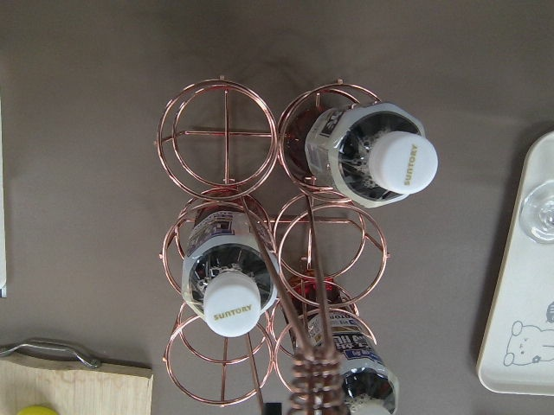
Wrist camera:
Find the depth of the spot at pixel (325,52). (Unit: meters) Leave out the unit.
0.382
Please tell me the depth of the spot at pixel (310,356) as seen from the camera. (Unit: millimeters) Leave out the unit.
143
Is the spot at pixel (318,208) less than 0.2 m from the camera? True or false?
false
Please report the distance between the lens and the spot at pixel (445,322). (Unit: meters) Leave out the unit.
0.458
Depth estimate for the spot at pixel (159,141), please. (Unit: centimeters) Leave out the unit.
38.4
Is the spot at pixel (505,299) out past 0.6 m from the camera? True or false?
false
